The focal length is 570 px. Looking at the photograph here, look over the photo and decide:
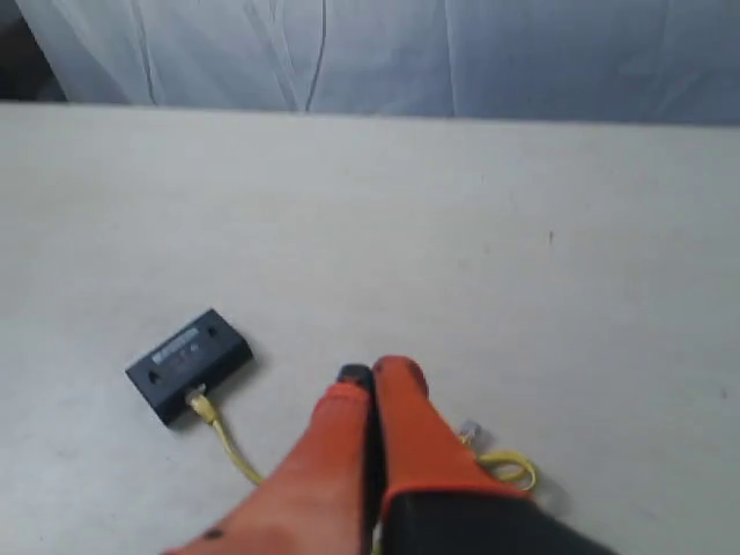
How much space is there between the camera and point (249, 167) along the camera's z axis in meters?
0.67

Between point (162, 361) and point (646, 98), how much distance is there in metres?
0.61

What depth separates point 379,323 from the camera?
47.2cm

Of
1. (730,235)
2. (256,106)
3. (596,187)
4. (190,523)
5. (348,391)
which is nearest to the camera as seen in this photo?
(348,391)

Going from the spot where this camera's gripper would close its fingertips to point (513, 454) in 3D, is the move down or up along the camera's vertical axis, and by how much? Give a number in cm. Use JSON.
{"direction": "down", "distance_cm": 9.5}

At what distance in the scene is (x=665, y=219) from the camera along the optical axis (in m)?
0.50

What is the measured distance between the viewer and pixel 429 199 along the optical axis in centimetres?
57.6

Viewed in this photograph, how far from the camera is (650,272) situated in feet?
1.52

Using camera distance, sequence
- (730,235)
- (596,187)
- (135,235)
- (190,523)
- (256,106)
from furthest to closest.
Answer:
(256,106), (135,235), (596,187), (730,235), (190,523)

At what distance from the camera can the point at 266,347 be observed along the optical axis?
0.47 m

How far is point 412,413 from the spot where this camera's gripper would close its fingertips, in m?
0.03

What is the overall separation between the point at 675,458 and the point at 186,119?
68.7 cm

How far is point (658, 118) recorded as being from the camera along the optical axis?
698 millimetres

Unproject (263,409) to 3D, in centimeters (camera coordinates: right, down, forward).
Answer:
(-8.0, 11.7, 43.2)

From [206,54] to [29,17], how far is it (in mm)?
354

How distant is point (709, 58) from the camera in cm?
62.9

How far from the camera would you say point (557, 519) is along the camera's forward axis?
0.34m

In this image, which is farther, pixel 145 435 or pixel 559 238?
pixel 559 238

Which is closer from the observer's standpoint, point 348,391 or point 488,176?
point 348,391

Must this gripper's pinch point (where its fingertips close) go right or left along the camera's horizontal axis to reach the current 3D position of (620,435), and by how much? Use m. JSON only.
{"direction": "right", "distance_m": 0.162}

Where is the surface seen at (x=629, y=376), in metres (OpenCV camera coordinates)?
(0.182, 0.085, 0.401)

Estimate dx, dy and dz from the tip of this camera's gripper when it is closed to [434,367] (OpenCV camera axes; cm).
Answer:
(4.8, 5.2, 31.3)

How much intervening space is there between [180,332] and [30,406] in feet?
0.46

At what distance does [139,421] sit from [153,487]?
0.06 m

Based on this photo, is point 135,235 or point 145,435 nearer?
point 145,435

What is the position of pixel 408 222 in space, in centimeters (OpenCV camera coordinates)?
(3.9, -3.1, 55.6)

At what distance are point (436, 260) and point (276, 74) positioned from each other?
1.669ft
